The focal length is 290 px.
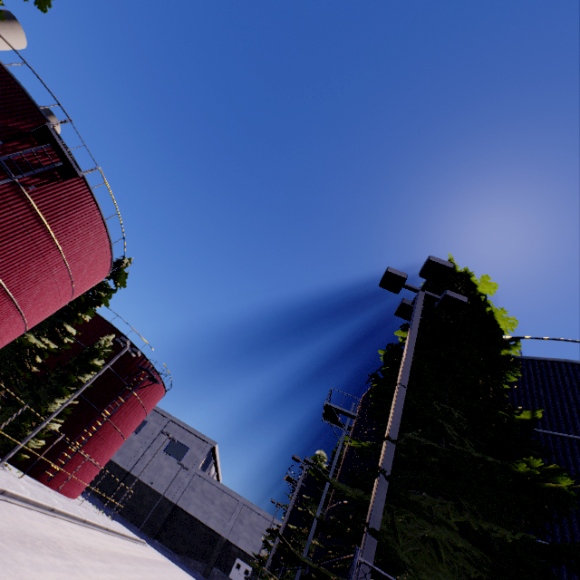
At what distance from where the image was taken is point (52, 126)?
13.4m

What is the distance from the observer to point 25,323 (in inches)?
692

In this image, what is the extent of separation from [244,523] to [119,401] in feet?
114

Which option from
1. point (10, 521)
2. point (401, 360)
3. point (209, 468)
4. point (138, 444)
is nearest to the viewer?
point (401, 360)

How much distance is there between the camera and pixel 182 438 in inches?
2180

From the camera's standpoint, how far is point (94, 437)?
27.0m

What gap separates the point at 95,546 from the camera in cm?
1611

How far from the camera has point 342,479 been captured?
13.8m

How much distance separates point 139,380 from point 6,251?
65.3 feet

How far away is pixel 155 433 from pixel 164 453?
4068 mm

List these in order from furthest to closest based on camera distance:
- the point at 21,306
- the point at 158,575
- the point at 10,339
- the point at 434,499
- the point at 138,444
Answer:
the point at 138,444, the point at 158,575, the point at 10,339, the point at 21,306, the point at 434,499

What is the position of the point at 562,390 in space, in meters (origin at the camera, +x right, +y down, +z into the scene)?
(9.32, 3.43, 9.92)

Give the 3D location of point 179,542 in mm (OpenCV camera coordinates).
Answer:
(-18284, 41911, 48156)

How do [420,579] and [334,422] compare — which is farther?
[334,422]

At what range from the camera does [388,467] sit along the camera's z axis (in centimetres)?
525

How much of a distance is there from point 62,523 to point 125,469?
42.0 meters

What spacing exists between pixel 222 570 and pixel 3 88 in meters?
63.7

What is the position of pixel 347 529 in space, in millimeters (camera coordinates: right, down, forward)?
(1250, 5205, 6297)

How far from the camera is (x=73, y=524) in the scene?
58.8 ft

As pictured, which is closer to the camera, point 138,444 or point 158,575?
point 158,575

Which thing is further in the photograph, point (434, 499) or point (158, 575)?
point (158, 575)

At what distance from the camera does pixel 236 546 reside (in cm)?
4744

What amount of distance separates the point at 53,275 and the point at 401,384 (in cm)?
1961
